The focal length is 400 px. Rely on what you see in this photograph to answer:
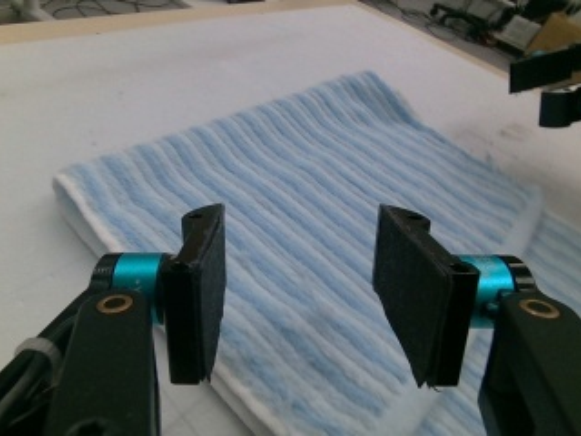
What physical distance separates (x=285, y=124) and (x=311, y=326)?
0.150 m

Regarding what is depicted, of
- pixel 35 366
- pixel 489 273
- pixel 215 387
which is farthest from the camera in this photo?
pixel 215 387

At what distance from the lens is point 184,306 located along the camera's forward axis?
7.3 centimetres

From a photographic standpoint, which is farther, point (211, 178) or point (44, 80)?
point (44, 80)

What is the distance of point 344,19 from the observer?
51.3 centimetres

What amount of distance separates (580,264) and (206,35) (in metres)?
0.351

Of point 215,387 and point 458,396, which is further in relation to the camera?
point 458,396

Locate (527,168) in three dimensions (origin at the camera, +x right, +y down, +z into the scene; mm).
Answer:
(197, -42, 343)

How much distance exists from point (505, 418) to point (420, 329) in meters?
0.020

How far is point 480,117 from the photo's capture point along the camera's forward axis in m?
0.395

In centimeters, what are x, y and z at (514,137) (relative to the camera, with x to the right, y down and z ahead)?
(20.9, -7.6, 38.3)

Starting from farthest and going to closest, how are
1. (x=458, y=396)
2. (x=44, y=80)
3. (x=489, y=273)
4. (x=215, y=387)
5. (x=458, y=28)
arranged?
(x=458, y=28), (x=44, y=80), (x=458, y=396), (x=215, y=387), (x=489, y=273)

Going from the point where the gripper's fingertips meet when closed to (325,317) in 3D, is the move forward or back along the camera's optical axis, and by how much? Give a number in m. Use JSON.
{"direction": "forward", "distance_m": 0.068}

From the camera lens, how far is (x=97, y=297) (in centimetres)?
6.7

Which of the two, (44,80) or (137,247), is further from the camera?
(44,80)

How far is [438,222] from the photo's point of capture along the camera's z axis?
9.95 inches

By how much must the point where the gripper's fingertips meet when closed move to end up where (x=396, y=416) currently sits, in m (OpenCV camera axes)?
(0.040, 0.071, 0.044)

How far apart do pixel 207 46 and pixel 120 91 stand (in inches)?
4.65

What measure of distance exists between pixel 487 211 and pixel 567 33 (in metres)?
2.827

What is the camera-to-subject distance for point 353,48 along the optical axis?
0.445 meters

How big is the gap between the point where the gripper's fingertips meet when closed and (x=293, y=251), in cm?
9.2

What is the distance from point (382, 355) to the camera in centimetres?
17.6

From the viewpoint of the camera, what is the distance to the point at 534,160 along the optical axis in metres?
0.355

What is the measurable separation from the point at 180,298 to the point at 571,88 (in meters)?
0.292

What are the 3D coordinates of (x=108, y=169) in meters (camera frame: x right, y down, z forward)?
(-0.092, -0.024, 0.192)

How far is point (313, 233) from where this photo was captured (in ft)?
0.716

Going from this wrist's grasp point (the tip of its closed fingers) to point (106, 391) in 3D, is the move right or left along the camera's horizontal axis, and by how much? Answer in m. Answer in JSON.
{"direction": "left", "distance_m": 0.025}
